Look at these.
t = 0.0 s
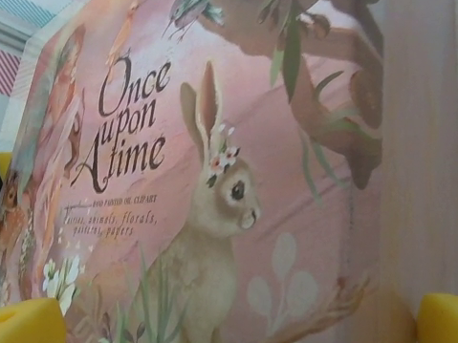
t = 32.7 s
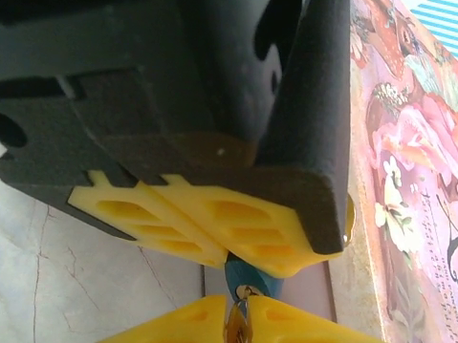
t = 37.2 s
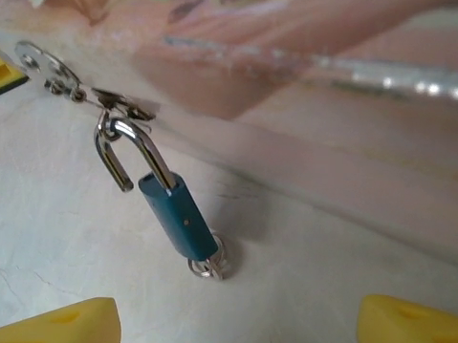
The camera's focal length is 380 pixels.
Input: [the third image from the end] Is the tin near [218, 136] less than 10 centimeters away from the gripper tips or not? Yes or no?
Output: Yes.
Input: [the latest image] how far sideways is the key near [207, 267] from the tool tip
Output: That's 1 centimeter to the left.
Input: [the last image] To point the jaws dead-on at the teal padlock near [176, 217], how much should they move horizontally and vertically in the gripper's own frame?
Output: 2 centimeters to the left and 1 centimeter up.
